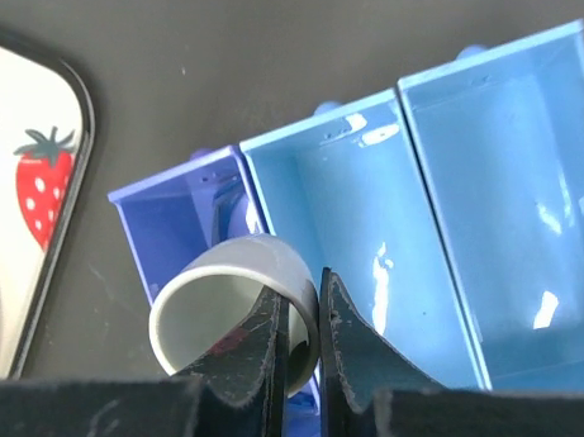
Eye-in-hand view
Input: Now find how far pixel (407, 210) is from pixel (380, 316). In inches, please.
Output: Somewhere around 2.6 inches.
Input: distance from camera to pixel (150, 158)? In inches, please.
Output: Maybe 13.1 inches.
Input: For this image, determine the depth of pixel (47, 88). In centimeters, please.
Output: Around 34.3 centimeters.
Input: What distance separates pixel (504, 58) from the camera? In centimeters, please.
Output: That's 20.2 centimeters.
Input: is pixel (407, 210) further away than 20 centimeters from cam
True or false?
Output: True.
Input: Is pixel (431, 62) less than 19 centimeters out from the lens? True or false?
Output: False.
